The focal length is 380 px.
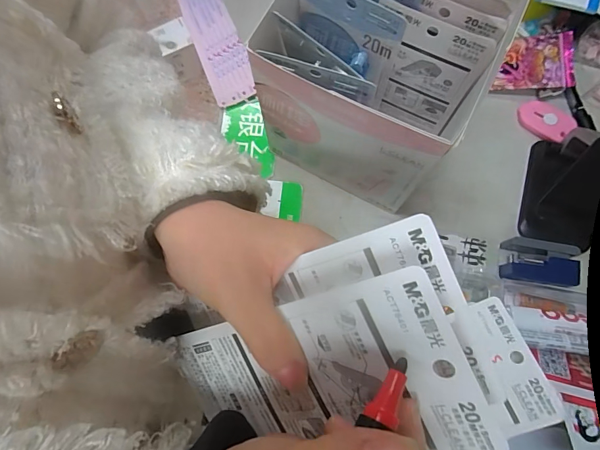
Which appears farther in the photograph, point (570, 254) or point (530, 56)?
point (530, 56)

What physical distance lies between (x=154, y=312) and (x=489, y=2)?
0.931 feet

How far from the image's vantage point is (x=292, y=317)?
17.5 cm

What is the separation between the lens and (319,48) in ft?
0.87

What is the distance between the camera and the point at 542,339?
30.3cm

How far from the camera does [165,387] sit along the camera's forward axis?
219mm

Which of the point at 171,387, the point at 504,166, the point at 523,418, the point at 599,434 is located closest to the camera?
the point at 171,387

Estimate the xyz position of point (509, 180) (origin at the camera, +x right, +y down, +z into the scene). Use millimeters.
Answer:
(219, -46, 399)

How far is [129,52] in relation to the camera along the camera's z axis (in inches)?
10.21

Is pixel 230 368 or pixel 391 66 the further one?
pixel 391 66

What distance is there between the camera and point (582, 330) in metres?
0.31

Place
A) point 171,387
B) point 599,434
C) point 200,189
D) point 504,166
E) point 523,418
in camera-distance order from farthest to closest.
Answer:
1. point 504,166
2. point 599,434
3. point 523,418
4. point 171,387
5. point 200,189

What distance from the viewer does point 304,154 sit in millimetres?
366

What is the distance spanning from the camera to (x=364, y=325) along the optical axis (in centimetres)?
15.8

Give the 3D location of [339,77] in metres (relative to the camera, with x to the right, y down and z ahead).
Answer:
(0.026, -0.097, 0.252)

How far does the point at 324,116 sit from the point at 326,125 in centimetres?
1.3

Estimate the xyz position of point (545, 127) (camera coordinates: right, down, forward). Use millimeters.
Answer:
(260, -103, 404)

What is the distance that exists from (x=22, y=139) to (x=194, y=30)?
0.38m

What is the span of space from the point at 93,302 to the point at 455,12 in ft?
0.94

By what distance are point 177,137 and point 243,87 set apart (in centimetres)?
23.3

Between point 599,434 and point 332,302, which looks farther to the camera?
point 599,434

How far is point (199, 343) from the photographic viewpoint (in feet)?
0.70
